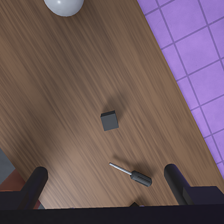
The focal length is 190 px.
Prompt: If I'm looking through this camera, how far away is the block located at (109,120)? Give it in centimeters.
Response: 31.0 centimeters

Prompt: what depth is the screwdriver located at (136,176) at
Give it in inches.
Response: 13.5 inches

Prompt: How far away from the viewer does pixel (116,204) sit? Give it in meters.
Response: 0.372 meters

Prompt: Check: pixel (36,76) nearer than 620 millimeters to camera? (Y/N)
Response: Y

